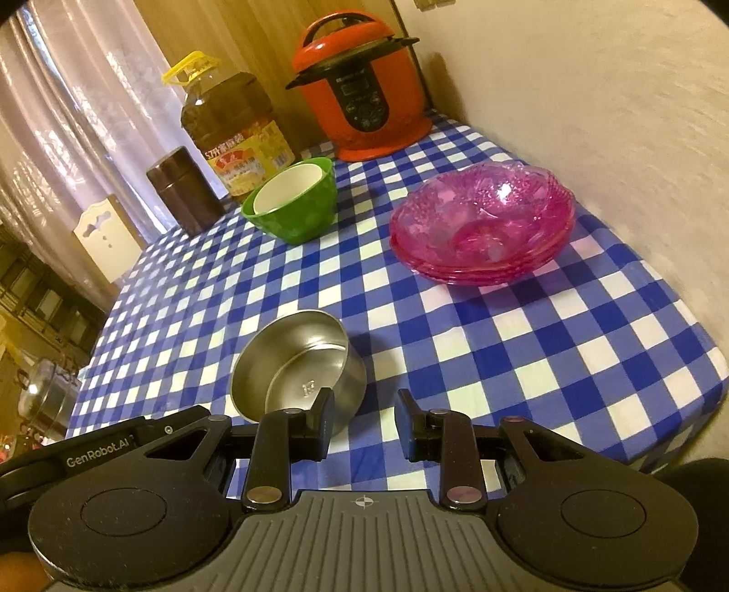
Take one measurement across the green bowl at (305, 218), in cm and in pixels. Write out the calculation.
Physical size ≈ 12.1 cm
Edge pixels: (260, 229), (335, 183)
Apparent size = √((335 - 260)² + (229 - 183)²) = 88 px
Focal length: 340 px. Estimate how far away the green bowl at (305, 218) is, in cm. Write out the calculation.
Distance = focal length · physical size / apparent size = 340 · 12.1 / 88 = 46.8 cm
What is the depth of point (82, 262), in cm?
165.2
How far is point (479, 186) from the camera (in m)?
0.349
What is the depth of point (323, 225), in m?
0.467
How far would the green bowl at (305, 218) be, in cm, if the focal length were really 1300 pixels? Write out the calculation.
Distance = focal length · physical size / apparent size = 1300 · 12.1 / 88 = 178.8 cm
